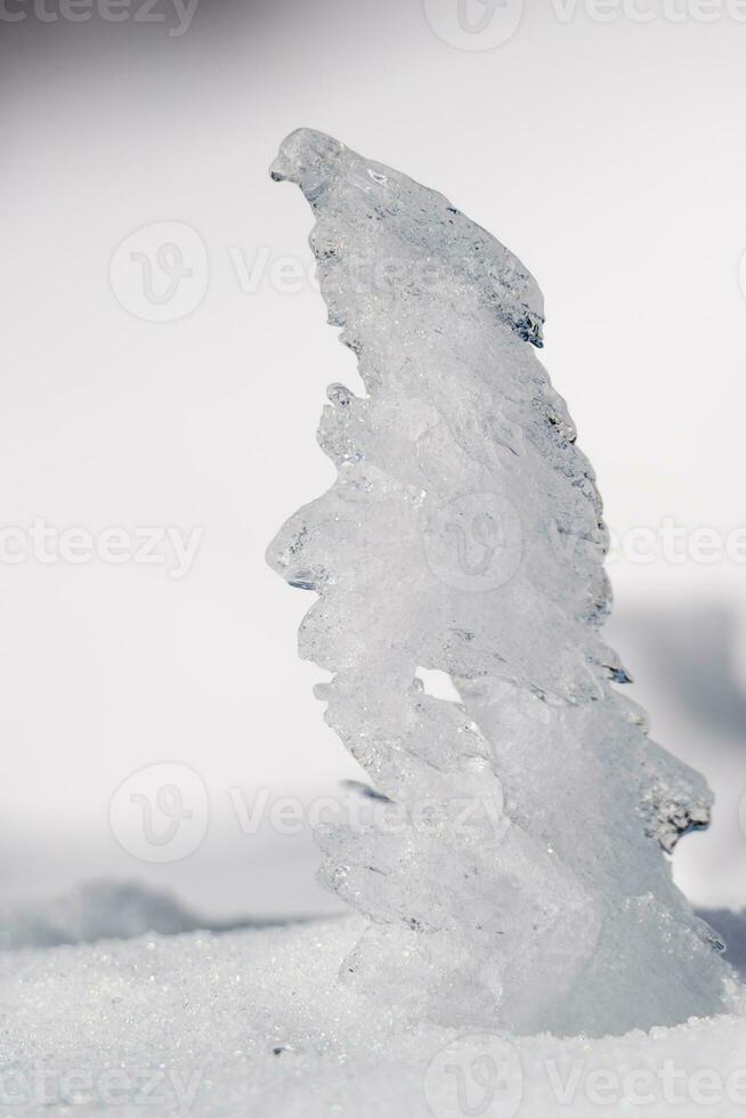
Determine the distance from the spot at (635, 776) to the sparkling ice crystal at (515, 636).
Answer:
0.030 m
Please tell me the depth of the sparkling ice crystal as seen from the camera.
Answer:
0.384 m
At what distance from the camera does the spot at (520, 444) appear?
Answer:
0.388 m
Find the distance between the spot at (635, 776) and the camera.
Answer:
0.386 m
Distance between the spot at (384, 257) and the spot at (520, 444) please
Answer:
0.038 m
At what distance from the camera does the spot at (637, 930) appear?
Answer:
0.379 m
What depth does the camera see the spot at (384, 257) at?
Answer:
0.388 m
